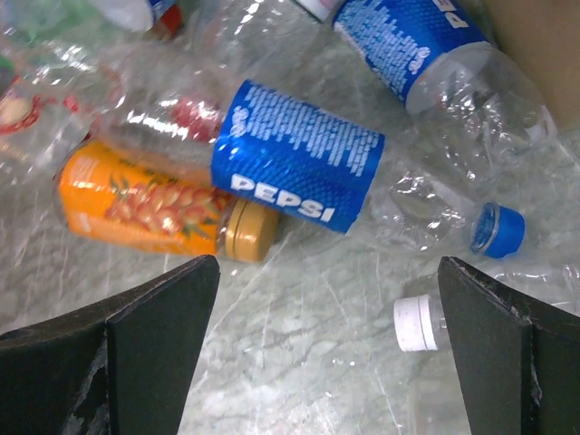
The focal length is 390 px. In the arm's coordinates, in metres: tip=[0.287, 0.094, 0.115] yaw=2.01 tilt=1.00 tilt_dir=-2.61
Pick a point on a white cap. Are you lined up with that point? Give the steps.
White cap: at (414, 333)
Spot straight below the gripper: (356, 265)
Offset right in the picture ≈ 0.035 m
Offset up in the picture ≈ -0.036 m
Picture right, in the arm's axes = (cos(yaw), sin(yaw)) = (cos(2.01), sin(2.01)) = (-0.425, 0.905)
Picture up, in the arm's axes = (-sin(yaw), cos(yaw)) = (-0.905, -0.425)
Move = offset right × picture right + offset up × picture up = 0.035 × (-0.425, 0.905) + (-0.036) × (-0.905, -0.425) = (0.018, 0.047) m
Goal = tip + move = (0.287, 0.094) + (0.018, 0.047) = (0.305, 0.141) m
Length of the move = √(0.018² + 0.047²) = 0.050 m
Lined up (within 0.02 m)? 0.050 ≥ 0.02, so no
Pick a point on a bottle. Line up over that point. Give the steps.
Bottle: at (142, 203)
Spot straight below the gripper: (356, 265)
Offset right in the picture ≈ -0.105 m
Offset up in the picture ≈ 0.032 m
Picture right, in the arm's axes = (cos(yaw), sin(yaw)) = (cos(2.01), sin(2.01)) = (-0.425, 0.905)
Picture up, in the arm's axes = (-sin(yaw), cos(yaw)) = (-0.905, -0.425)
Move = offset right × picture right + offset up × picture up = -0.105 × (-0.425, 0.905) + 0.032 × (-0.905, -0.425) = (0.016, -0.109) m
Goal = tip + move = (0.287, 0.094) + (0.016, -0.109) = (0.303, -0.015) m
Length of the move = √(0.016² + (-0.109)²) = 0.110 m
Already lined up (within 0.02 m)? 0.110 ≥ 0.02, so no
